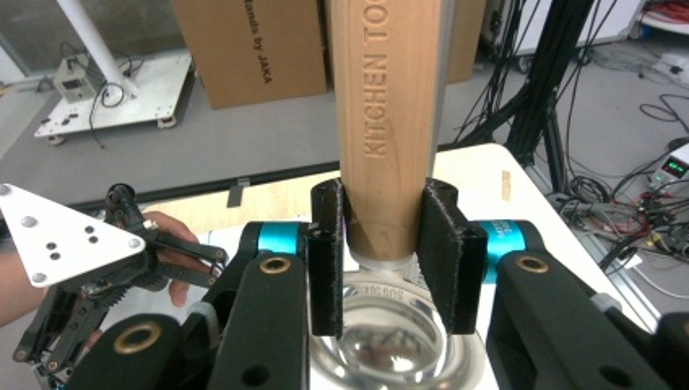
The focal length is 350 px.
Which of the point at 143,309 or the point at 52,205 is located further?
the point at 143,309

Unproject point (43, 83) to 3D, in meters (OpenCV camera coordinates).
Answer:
(-1.926, -0.710, 2.244)

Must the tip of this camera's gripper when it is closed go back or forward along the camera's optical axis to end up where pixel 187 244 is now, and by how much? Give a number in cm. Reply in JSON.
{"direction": "forward", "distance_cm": 16.8}

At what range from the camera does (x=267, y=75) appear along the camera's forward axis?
1765 mm

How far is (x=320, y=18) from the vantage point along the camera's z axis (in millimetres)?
1678

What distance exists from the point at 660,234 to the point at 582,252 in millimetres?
1012

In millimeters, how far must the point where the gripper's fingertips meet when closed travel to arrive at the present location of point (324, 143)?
1520

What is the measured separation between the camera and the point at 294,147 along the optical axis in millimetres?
1613

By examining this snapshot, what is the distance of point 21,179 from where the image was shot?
5.297 feet

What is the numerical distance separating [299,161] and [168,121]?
0.76m

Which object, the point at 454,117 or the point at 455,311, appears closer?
the point at 455,311

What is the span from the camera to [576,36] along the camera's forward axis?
3.416ft

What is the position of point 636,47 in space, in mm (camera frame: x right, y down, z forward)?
(1656, -832, 1989)

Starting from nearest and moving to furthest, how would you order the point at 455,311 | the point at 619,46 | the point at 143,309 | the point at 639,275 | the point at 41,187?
1. the point at 455,311
2. the point at 143,309
3. the point at 639,275
4. the point at 41,187
5. the point at 619,46

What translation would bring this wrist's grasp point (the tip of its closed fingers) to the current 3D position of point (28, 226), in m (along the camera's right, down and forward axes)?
(-0.199, 0.013, 0.099)

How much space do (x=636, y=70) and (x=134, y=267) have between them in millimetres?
2420

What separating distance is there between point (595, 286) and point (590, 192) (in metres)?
1.03

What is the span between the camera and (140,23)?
6.911 feet

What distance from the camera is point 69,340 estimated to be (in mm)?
247

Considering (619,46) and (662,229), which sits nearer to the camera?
(662,229)

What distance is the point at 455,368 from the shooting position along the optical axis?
13.23 inches

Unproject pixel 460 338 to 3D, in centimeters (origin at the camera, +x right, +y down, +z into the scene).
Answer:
(11.7, 14.5, 35.3)

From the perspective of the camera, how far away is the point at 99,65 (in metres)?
1.78

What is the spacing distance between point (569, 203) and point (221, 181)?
1.31 m

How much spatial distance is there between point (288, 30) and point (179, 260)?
156.5 cm

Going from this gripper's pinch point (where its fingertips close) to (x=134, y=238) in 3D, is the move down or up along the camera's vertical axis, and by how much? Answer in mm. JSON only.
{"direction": "down", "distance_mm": 21}

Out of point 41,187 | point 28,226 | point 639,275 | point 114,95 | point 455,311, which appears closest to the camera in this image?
point 455,311
